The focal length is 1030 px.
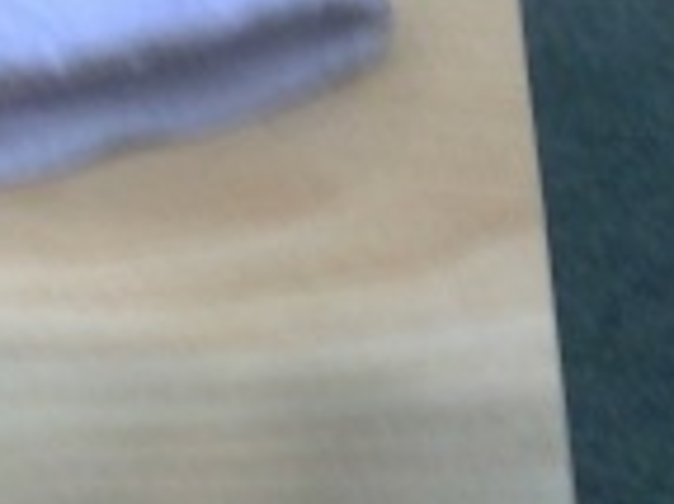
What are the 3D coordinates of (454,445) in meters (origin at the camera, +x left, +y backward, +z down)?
(-0.019, -0.179, 0.032)

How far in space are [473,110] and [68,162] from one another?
8.7 cm

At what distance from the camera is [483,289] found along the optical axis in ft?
0.647

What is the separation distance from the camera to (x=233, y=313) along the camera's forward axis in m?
0.190

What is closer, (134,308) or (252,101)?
(134,308)

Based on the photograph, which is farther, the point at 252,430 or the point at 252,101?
the point at 252,101

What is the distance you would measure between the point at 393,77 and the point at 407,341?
65 millimetres

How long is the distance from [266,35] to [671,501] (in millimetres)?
752

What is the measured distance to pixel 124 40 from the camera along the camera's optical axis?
0.609 feet

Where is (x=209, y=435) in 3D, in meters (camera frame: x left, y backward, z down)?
(0.022, -0.176, 0.031)

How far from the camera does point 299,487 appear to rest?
0.565 feet

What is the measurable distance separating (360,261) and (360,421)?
0.107 feet

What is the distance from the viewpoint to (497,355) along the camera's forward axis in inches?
7.48

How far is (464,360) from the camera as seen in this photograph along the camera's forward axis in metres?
0.188

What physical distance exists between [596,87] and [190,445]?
0.991m

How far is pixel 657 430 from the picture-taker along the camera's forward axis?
894 millimetres

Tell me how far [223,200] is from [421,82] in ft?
0.178

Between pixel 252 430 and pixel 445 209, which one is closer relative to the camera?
pixel 252 430

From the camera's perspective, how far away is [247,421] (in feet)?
0.583

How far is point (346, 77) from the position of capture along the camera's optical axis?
225mm

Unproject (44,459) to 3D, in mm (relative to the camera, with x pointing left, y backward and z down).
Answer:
(49, -171, 35)
